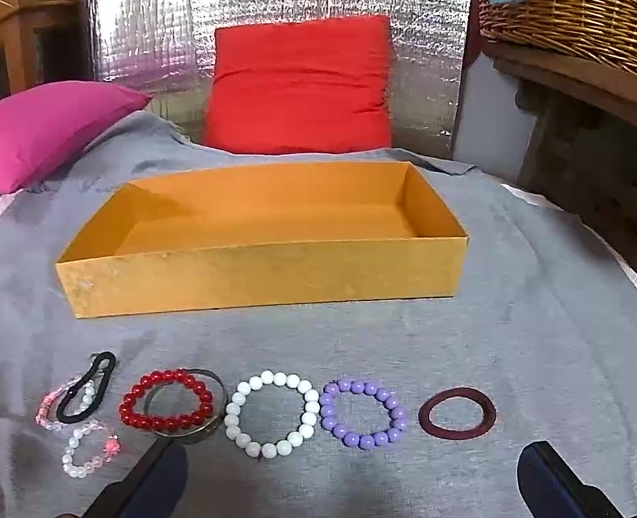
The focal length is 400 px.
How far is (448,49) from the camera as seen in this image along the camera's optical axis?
845 mm

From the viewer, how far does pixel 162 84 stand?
0.967 metres

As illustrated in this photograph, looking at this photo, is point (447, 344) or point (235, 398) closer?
point (235, 398)

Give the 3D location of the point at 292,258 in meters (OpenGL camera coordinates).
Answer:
(-0.021, 0.001, -0.325)

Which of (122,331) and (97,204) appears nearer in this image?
(122,331)

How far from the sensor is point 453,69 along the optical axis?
87.3 cm

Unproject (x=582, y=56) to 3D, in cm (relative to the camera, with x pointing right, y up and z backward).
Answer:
(37.5, 32.3, -44.1)

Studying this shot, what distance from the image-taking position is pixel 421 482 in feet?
0.700

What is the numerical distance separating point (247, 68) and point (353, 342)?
0.762 metres

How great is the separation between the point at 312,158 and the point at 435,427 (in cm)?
54.6

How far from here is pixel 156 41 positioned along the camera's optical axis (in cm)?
89.4

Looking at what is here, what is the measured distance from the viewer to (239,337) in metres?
0.323

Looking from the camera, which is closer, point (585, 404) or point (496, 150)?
point (585, 404)

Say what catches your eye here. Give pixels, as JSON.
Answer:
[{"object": "metal bangle", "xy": [188, 409]}]

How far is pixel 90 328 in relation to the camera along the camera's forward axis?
33.6cm

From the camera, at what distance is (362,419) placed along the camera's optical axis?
0.256m

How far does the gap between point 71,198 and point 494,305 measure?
2.110 feet

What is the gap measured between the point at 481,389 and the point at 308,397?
0.133 meters
